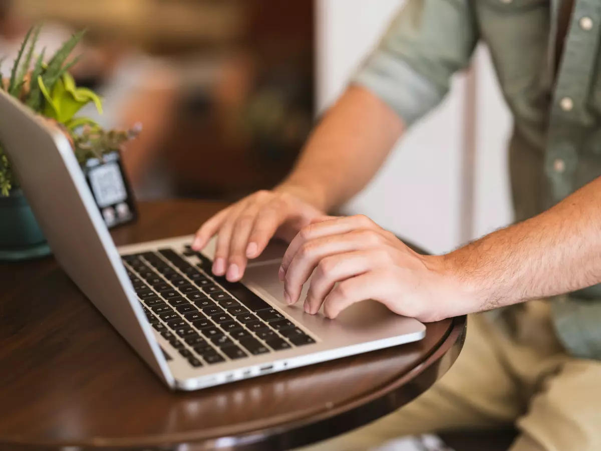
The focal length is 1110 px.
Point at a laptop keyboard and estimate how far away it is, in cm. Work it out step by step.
Pixel: (206, 309)
Endpoints: (121, 255), (309, 344)
Size in pixels = sqrt((309 - 121)**2 + (344 - 255)**2) = 208 px
True size ~ 19.2 cm
Distance from the camera = focal length * true size / size in pixels = 1110 * 19.2 / 208 = 102.5 cm
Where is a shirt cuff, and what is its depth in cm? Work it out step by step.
Pixel: (398, 87)
Endpoints: (361, 66), (433, 106)
Size in pixels = sqrt((433 - 361)**2 + (106 - 66)**2) = 82 px
True size ~ 11.3 cm
Distance from the camera = focal length * true size / size in pixels = 1110 * 11.3 / 82 = 153.0 cm
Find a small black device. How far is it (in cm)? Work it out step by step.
Pixel: (111, 189)
Endpoints: (98, 158), (123, 223)
Size in pixels = sqrt((123 - 98)**2 + (223 - 158)**2) = 70 px
True size ~ 8.4 cm
Distance from the camera = focal length * true size / size in pixels = 1110 * 8.4 / 70 = 133.2 cm
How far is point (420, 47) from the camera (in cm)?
152.4
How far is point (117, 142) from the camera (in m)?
1.313
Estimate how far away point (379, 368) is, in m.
0.939
